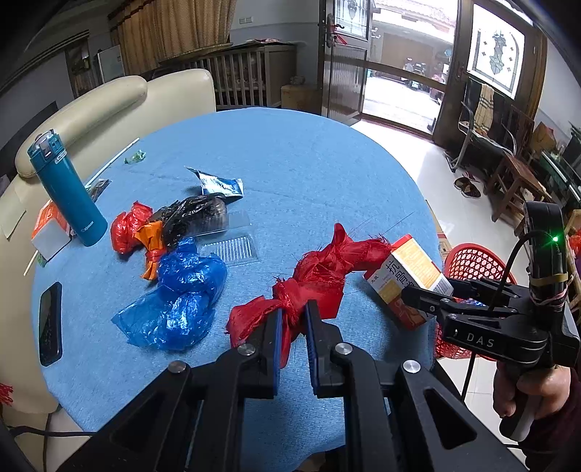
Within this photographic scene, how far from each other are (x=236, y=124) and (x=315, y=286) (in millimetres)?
576

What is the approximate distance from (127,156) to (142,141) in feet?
0.296

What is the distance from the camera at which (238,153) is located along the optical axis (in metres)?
0.429

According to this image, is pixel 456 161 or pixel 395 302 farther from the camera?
pixel 456 161

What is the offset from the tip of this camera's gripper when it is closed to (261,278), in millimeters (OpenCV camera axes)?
(-32, -2, 119)

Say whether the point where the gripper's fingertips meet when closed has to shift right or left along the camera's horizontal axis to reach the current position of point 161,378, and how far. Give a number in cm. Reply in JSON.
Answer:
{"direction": "left", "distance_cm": 4.2}

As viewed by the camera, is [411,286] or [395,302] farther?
[395,302]

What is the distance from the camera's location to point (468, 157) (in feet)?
5.495

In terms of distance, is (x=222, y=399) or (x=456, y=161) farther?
(x=456, y=161)

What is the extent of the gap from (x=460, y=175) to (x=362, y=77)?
4.434ft

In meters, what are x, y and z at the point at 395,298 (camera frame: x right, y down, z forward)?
(0.107, 0.050, 0.204)

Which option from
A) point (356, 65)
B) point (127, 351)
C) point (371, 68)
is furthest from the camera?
point (371, 68)

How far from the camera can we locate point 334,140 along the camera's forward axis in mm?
466

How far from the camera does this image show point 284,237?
0.285 metres

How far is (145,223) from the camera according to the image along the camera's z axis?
10.05 inches

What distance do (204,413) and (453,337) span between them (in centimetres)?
15.0

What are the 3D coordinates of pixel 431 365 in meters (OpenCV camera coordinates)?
(0.167, 0.137, 0.198)

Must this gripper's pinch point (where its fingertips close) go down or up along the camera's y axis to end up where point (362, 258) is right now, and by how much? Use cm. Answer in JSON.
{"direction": "up", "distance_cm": 2.9}

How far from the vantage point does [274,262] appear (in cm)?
26.3

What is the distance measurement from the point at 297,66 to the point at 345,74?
2.462ft

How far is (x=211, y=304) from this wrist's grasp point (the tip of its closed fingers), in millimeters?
113

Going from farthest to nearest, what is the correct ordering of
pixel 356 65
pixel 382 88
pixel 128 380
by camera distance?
pixel 382 88 → pixel 356 65 → pixel 128 380

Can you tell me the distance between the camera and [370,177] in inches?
14.78

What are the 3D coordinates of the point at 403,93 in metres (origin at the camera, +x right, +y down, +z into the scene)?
(1.415, -1.943, 2.004)

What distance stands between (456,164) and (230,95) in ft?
7.422

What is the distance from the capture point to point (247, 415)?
0.159 meters

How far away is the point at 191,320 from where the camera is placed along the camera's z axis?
17.3 centimetres
